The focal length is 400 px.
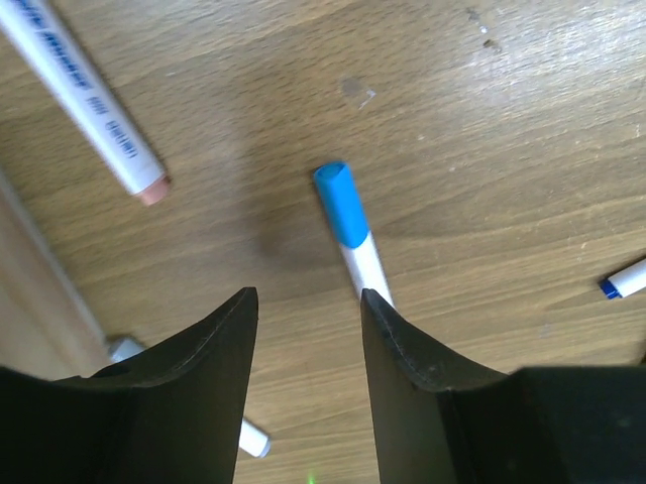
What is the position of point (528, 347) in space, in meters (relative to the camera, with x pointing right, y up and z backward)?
(0.106, -0.052, -0.204)

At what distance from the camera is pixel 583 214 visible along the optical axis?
0.505 feet

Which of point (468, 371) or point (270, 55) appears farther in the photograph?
point (270, 55)

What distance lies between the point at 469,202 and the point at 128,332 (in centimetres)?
16.9

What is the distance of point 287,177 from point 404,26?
0.200 feet

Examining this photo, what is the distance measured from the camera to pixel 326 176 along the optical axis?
0.136m

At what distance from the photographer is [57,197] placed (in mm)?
147

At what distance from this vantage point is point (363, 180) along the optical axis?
5.67 inches

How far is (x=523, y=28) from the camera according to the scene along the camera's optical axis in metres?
0.114

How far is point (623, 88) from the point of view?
12.5 centimetres

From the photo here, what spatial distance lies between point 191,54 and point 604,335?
0.225 meters

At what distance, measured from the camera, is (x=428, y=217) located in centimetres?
15.4

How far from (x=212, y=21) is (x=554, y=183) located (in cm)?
12.9

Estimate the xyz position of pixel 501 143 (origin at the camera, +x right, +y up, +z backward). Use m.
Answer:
(0.061, 0.036, -0.136)

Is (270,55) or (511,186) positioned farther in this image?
(511,186)

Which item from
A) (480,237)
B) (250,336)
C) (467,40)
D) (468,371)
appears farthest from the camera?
(480,237)

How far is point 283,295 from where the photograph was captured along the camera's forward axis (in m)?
0.179

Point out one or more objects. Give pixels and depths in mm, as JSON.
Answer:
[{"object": "red-tipped pen", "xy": [92, 101], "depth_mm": 117}, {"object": "blue-capped pen", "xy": [343, 207], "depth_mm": 140}]
